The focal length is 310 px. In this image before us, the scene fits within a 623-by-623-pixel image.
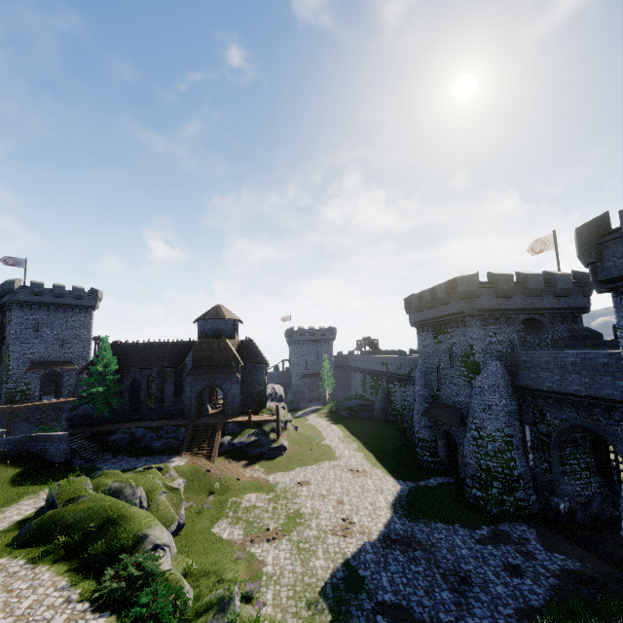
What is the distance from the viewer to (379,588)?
1467 cm

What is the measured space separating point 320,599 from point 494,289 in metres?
22.7

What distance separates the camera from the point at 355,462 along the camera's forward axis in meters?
31.0

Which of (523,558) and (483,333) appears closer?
(523,558)

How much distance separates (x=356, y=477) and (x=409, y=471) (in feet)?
17.9

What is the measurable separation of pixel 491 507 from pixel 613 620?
8713 millimetres

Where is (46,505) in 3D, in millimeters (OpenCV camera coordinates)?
(-14676, 10745, 17234)

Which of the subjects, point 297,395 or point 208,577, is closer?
point 208,577

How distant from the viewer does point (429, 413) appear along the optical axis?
96.8ft

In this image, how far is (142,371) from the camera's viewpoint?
38219 mm

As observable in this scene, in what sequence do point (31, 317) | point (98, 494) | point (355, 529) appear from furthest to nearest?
1. point (31, 317)
2. point (355, 529)
3. point (98, 494)

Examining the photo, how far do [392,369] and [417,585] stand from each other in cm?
3356

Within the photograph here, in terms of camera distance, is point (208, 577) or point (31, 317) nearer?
point (208, 577)

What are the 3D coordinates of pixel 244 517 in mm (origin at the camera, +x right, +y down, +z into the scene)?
(-4599, 14200, 21484)

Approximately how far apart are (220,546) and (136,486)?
747cm

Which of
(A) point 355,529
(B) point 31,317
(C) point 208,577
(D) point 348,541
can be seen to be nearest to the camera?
(C) point 208,577

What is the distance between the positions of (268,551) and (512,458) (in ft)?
57.0

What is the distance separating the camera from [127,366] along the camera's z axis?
3772cm

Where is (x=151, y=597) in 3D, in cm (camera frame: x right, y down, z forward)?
(-576, 1028, 1120)

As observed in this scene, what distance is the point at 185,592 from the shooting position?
1221cm

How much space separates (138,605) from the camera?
11594 mm

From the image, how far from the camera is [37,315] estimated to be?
45.8 m

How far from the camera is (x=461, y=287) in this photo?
2425cm
